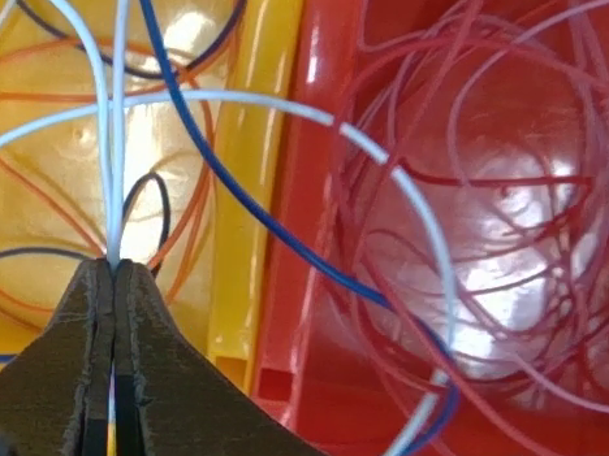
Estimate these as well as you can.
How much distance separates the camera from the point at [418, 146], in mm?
245 millimeters from the camera.

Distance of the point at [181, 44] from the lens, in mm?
Looks like 238 millimeters.

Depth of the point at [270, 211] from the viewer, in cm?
I'd estimate 17.1 centimeters.

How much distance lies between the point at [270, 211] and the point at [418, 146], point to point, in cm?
I'd say 8.5 centimeters.

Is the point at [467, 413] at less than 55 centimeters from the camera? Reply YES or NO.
YES

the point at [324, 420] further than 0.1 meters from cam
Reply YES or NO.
YES

